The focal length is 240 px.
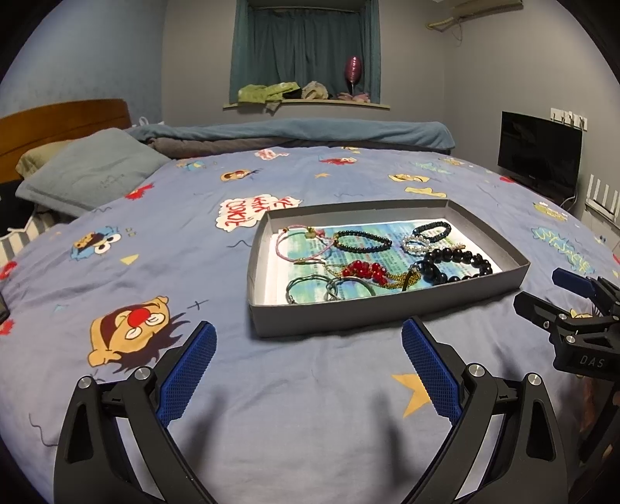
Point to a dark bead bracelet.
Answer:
(362, 240)

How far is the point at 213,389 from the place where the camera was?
134 mm

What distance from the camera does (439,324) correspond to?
0.581 feet

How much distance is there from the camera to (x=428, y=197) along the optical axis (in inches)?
17.57

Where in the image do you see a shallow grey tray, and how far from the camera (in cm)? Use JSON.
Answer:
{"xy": [387, 308], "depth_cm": 17.5}

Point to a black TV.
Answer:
(538, 152)

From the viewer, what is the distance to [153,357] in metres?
0.149

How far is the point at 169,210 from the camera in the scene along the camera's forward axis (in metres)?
0.418

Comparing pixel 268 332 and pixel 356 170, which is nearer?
pixel 268 332

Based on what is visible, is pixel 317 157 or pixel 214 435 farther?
pixel 317 157

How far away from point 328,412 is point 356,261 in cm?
15.6

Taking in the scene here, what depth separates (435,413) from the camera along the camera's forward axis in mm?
119

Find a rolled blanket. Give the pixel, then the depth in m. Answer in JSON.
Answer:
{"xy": [294, 133], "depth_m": 1.063}

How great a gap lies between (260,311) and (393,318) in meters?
0.105

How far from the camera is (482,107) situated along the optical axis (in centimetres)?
133.5

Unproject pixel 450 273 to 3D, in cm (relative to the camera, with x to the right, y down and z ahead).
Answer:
(15.8, 1.9, 23.7)

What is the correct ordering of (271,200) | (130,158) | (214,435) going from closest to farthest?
(214,435)
(271,200)
(130,158)

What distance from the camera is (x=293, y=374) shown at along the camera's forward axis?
0.490 ft

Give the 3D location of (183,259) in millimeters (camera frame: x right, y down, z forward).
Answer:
(-163, 4, 276)

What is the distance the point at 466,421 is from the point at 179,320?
218mm

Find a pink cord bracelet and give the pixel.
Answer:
[302,242]

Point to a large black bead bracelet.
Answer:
(453, 263)

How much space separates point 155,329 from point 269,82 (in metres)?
2.901
